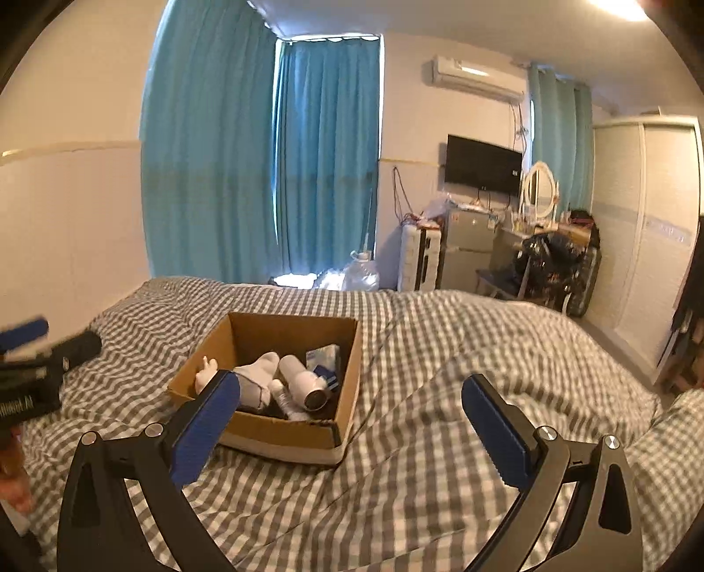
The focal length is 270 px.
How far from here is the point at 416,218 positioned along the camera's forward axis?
210.6cm

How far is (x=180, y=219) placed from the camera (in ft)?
3.620

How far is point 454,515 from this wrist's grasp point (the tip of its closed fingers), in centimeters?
15.6

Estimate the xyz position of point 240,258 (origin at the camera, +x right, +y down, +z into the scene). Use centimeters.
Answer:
(-77.6, -25.7, 178.4)

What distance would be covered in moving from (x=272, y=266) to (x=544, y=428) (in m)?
2.470

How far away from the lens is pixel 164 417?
281mm

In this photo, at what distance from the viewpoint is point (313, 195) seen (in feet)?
7.618

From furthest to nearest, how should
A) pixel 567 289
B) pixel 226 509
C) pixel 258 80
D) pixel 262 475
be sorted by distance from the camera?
pixel 258 80 > pixel 567 289 > pixel 262 475 > pixel 226 509

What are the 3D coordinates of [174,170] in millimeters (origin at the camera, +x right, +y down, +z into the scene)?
(-835, -593, 983)

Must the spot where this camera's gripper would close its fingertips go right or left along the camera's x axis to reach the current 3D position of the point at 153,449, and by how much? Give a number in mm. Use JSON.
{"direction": "left", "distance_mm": 56}

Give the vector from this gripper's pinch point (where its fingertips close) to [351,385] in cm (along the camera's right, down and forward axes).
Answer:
(-0.1, 7.0, 18.2)

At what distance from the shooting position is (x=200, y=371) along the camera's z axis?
31.7 centimetres

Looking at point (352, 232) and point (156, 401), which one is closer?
point (156, 401)

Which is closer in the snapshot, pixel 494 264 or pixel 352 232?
pixel 494 264

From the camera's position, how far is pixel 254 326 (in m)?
0.423

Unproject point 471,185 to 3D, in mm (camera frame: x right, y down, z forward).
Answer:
(1039, -952, 2050)

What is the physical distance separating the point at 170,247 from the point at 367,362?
3.657 feet

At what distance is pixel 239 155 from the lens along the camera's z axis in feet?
5.128

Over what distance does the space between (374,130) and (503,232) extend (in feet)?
4.656

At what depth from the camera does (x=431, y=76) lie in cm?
175.5

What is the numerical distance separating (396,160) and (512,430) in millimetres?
2391

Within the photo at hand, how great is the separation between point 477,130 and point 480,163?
1.059 feet

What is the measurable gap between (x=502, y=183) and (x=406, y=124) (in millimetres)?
984

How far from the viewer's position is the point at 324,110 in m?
2.016

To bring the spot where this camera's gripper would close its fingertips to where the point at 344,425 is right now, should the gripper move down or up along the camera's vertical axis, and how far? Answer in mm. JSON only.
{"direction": "down", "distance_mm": 106}

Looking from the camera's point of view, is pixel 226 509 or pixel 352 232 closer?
pixel 226 509

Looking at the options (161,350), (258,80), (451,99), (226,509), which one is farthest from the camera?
(451,99)
